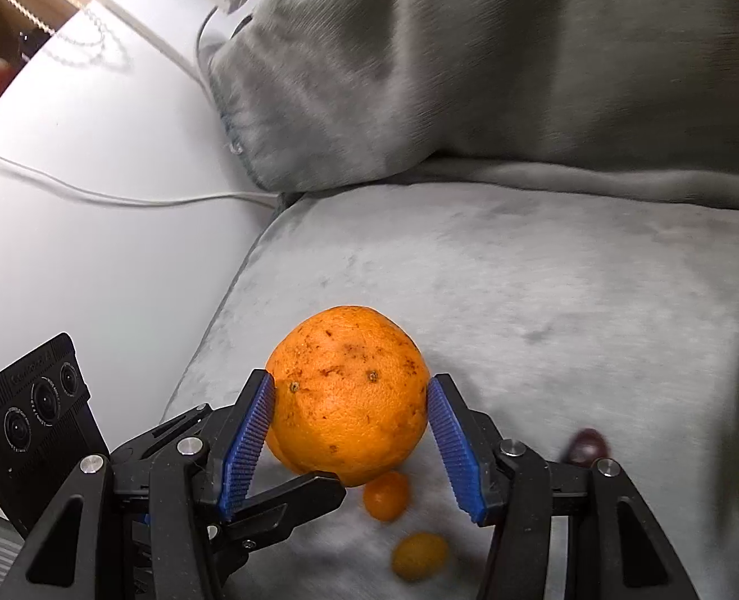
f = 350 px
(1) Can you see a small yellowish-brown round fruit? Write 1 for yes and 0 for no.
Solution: 1
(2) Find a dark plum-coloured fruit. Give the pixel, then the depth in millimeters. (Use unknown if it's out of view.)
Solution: 588,445, 110 millimetres
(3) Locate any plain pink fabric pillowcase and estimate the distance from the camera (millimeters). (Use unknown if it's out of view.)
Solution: unknown
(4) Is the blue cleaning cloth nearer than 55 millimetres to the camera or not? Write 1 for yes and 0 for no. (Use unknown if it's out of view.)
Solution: unknown
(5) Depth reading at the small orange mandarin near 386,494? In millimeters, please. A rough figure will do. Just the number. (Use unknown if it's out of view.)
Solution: 150
